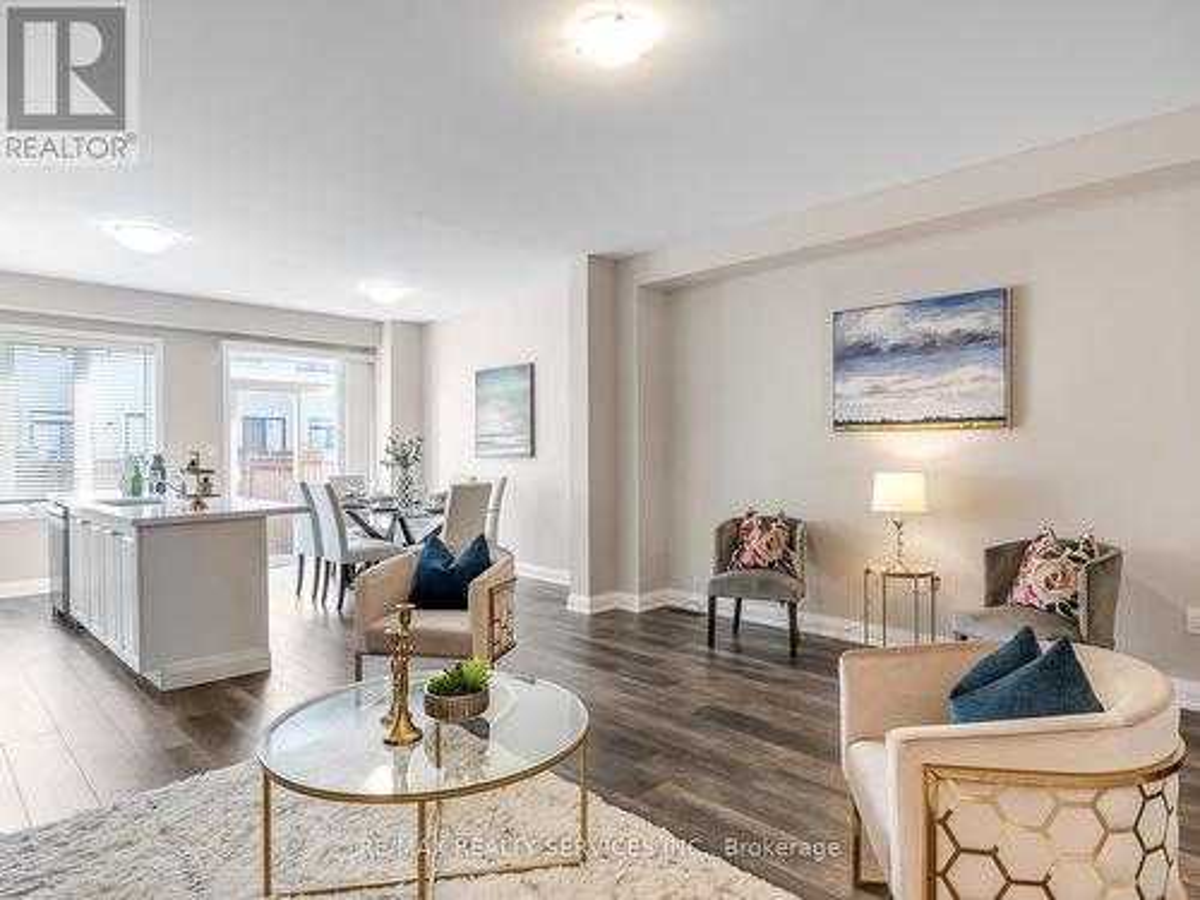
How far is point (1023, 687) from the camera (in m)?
1.569
